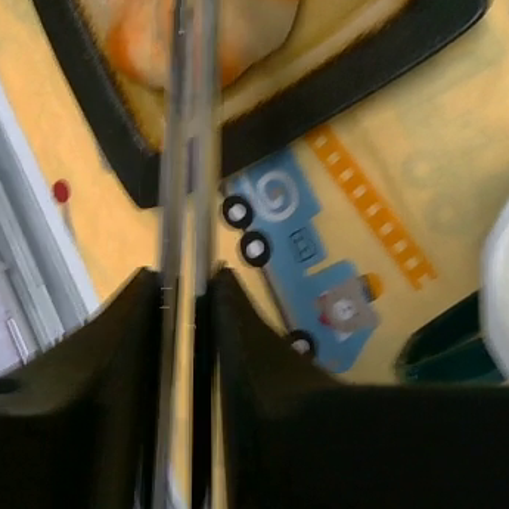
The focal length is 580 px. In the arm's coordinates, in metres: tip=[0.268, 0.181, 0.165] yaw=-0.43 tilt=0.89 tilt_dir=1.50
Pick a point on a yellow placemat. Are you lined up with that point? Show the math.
Yellow placemat: pixel (438, 148)
Spot straight below the gripper: (320, 232)
Gap right in the image ~ 0.053 m
Gap up in the image ~ 0.041 m
Image right, in the arm's axes = (cos(yaw), sin(yaw)) = (cos(-0.43), sin(-0.43)) = (0.909, -0.417)
Image up, in the arm's axes = (-sin(yaw), cos(yaw)) = (0.417, 0.909)
Move = gap right * image right + gap up * image up = 0.053 * (0.909, -0.417) + 0.041 * (0.417, 0.909) = (0.065, 0.015) m
New position = tip + move = (0.268, 0.181) + (0.065, 0.015) = (0.333, 0.196) m
Distance to move = sqrt(0.065**2 + 0.015**2) = 0.067 m
Lined up (within 0.02 m)? 0.067 >= 0.02, so no
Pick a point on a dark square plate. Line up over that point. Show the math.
Dark square plate: pixel (449, 2)
Spot straight below the gripper: (320, 232)
Gap right in the image ~ 0.057 m
Gap up in the image ~ 0.097 m
Image right, in the arm's axes = (cos(yaw), sin(yaw)) = (cos(-0.43), sin(-0.43)) = (0.909, -0.417)
Image up, in the arm's axes = (-sin(yaw), cos(yaw)) = (0.417, 0.909)
Move = gap right * image right + gap up * image up = 0.057 * (0.909, -0.417) + 0.097 * (0.417, 0.909) = (0.092, 0.064) m
New position = tip + move = (0.268, 0.181) + (0.092, 0.064) = (0.360, 0.245) m
Distance to move = sqrt(0.092**2 + 0.064**2) = 0.112 m
Already lined up (within 0.02 m)? 0.112 >= 0.02, so no
